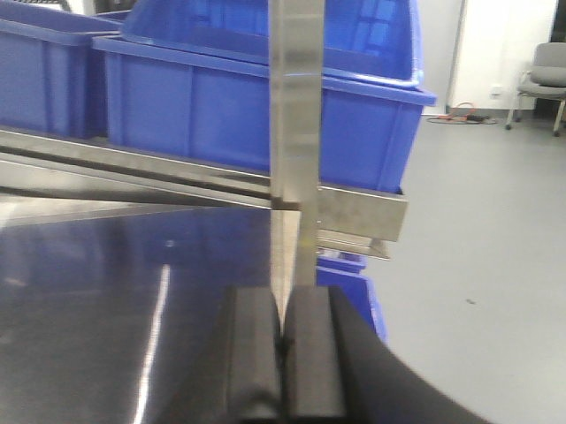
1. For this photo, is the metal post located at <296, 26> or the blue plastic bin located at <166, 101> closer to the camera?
The metal post.
